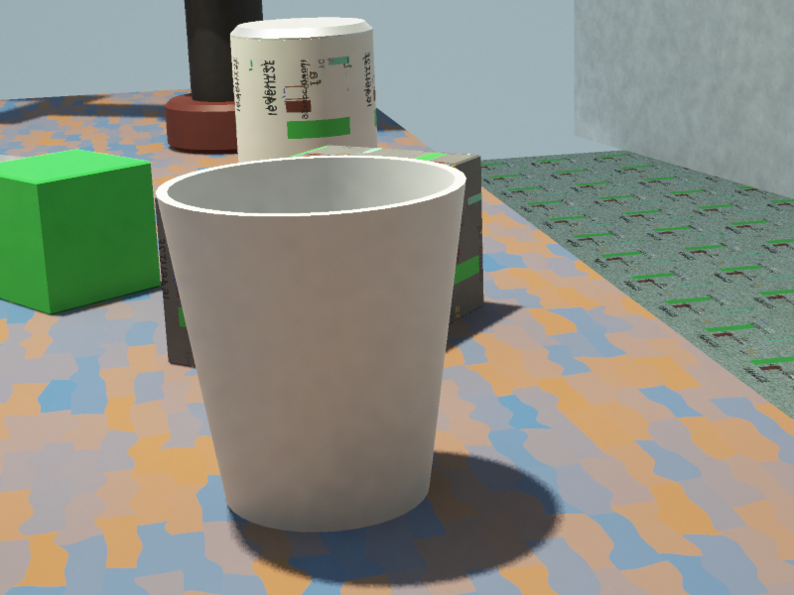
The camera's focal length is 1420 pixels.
The point at (762, 59) is how far from the camera, in metres?
=> about 4.487 m
how far away is the cup at (318, 328) from the cube at (75, 230)
Give it in metres.
=> about 0.280 m
If I'm looking through this camera, how far away is the point at (229, 59), in metres?
=> about 1.008 m
between the cube at (75, 230) and the cup at (318, 328) which is further from camera
=> the cube
How far is the point at (435, 238) from me, looking through this camera, in metres?
=> about 0.382 m
The point at (387, 424) is less than 0.93 m from camera, true? Yes or no?
=> yes
Tell me how far into the scene the point at (103, 273) sits, measured from the camera. Give it in metres.
=> about 0.638 m
